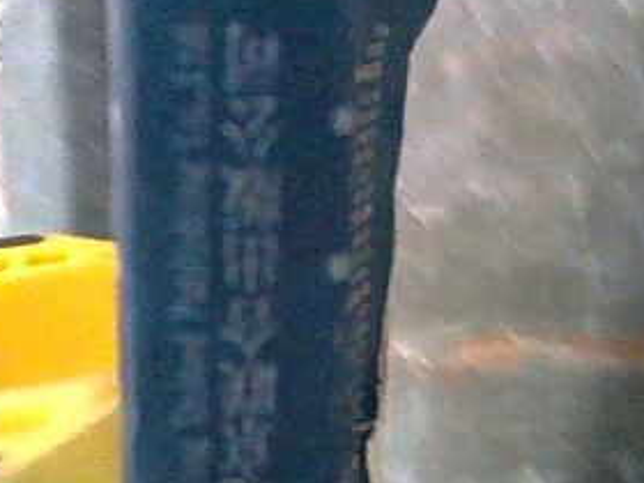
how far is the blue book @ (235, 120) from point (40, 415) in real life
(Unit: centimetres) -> My estimate is 9.4 centimetres.
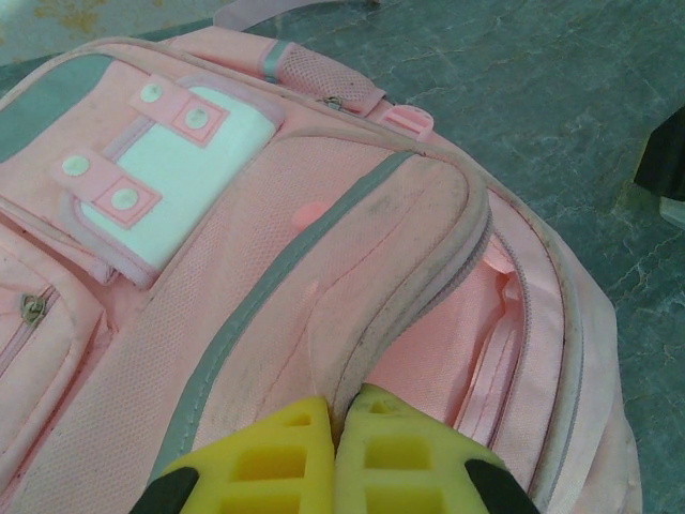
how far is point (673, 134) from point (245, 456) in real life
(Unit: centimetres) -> My estimate is 31.6 centimetres.
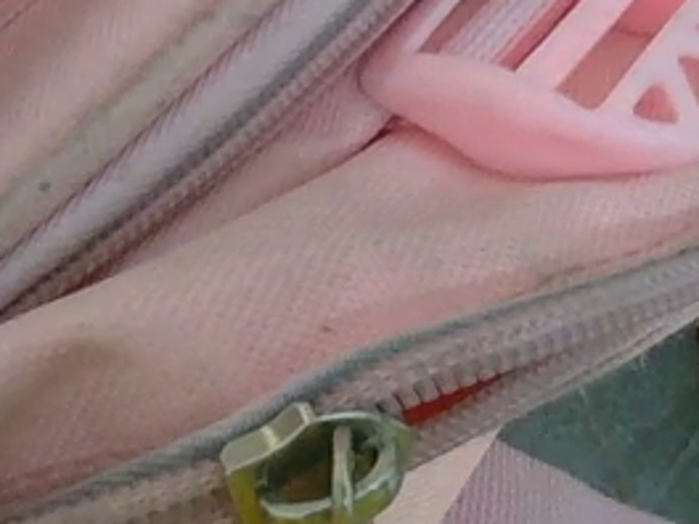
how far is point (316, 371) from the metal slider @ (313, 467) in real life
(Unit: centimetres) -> My estimate is 0.8 centimetres.
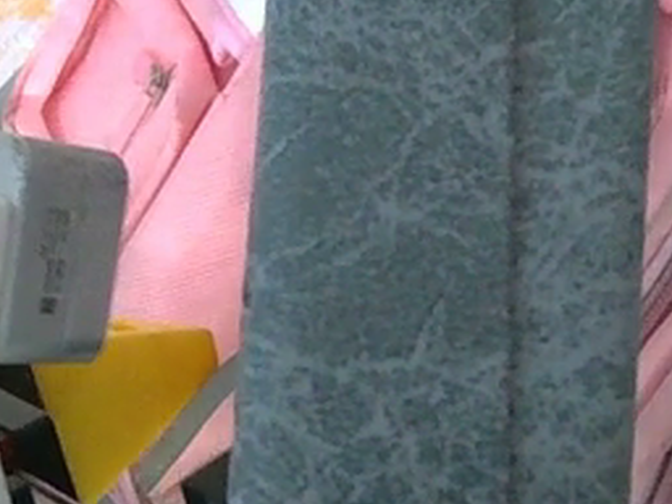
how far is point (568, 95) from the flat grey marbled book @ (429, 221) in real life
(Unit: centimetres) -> My estimate is 1.2 centimetres.
